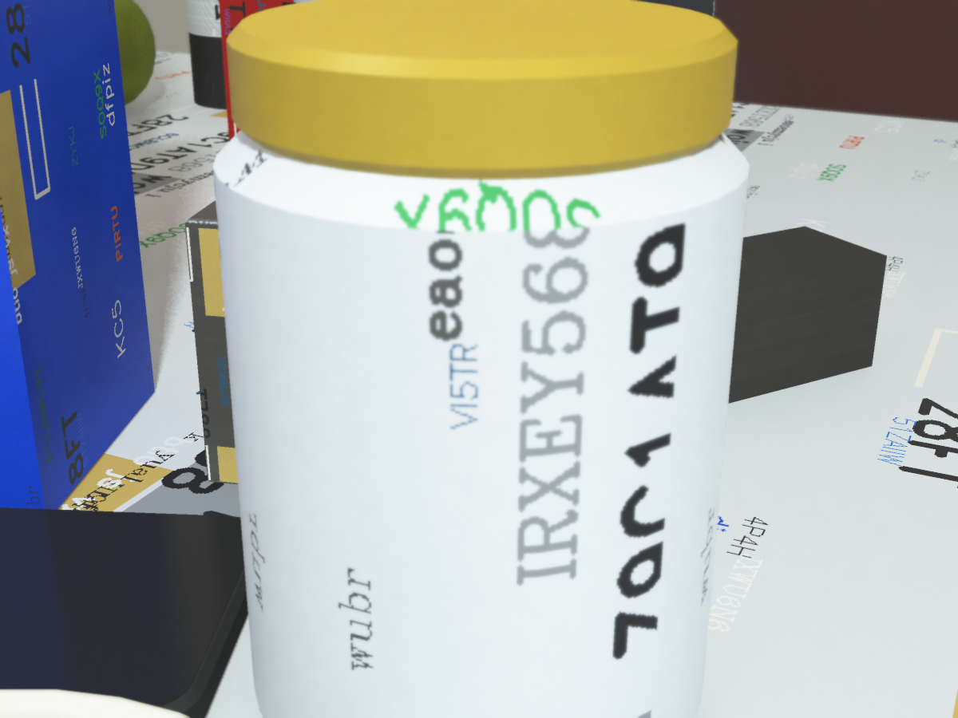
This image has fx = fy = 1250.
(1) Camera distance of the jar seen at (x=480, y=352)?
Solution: Depth: 16.0 centimetres.
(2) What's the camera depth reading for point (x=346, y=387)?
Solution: That's 16.7 centimetres.
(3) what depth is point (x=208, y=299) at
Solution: 28.1 centimetres from the camera.
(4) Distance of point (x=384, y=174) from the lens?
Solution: Roughly 15.9 centimetres from the viewpoint.
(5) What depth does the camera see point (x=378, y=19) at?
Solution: 18.4 centimetres, roughly.
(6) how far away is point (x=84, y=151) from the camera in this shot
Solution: Maybe 29.3 centimetres.
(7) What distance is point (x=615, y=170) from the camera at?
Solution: Close to 16.1 centimetres.
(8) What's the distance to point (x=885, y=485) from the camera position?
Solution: Close to 30.1 centimetres.
